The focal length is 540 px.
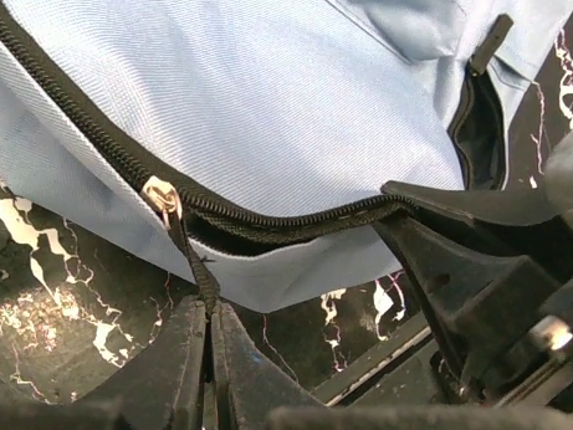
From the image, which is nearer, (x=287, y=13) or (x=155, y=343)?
(x=155, y=343)

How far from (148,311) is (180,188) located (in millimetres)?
141

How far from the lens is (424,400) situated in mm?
398

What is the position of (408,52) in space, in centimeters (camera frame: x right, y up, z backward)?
(6.7, 9.0, -31.8)

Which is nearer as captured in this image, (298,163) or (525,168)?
(298,163)

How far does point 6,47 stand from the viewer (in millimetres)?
154

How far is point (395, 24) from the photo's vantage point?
1.008 ft

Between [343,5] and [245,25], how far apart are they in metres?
0.072

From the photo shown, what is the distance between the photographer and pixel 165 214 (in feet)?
0.533

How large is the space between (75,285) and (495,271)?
198 millimetres

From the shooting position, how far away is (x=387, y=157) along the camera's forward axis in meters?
0.271

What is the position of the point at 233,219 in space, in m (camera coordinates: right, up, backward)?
(-0.017, -0.001, -0.166)

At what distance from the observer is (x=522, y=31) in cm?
36.6

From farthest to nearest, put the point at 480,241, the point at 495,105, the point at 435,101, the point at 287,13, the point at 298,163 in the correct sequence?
the point at 495,105, the point at 435,101, the point at 287,13, the point at 298,163, the point at 480,241

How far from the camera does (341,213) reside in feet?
0.619

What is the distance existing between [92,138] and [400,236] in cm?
10.8

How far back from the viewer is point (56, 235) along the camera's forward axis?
257 mm

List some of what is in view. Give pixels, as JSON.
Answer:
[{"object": "zipper pull cord", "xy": [192, 257]}]
